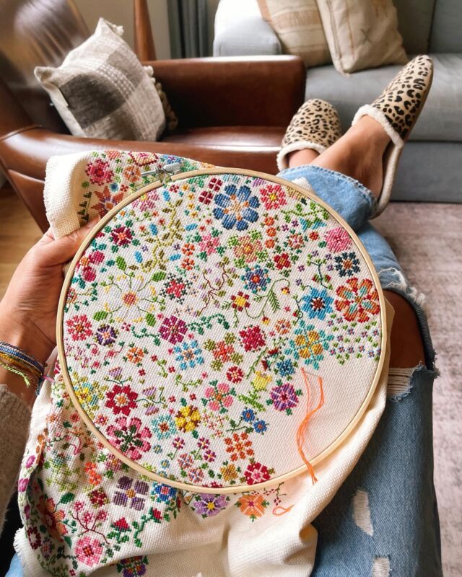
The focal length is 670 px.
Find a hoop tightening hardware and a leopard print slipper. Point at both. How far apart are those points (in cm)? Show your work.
Hoop tightening hardware: at (164, 172), depth ~ 56.4 cm
Leopard print slipper: at (399, 115), depth ~ 87.1 cm
Offset across the image ~ 30.2 cm
Depth offset = 87.1 - 56.4 = 30.7 cm
Distance = sqrt(offset across the image**2 + depth offset**2) = sqrt(30.2**2 + 30.7**2) = 43.1 cm
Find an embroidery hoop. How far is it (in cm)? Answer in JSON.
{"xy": [192, 485], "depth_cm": 54.8}
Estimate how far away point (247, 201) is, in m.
0.550
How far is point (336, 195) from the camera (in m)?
0.739
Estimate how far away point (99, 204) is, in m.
0.571
